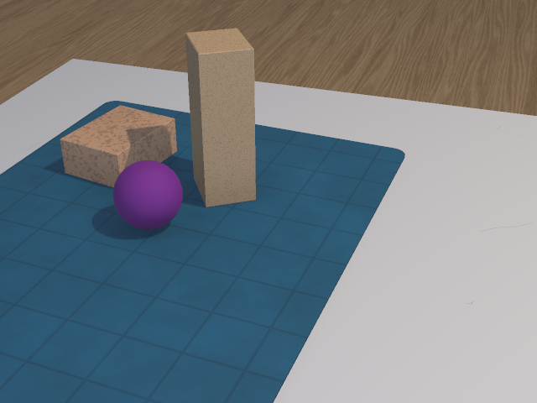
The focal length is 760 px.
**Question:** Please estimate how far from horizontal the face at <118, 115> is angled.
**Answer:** 0°

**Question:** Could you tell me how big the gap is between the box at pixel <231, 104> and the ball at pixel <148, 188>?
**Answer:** 0.9 inches

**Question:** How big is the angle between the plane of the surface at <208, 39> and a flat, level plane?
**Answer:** 0°

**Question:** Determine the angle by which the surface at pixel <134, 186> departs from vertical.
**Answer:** 42°

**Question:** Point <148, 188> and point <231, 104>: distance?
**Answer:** 3.8 inches

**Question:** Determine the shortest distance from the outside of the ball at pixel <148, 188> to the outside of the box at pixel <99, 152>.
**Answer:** 1.5 inches

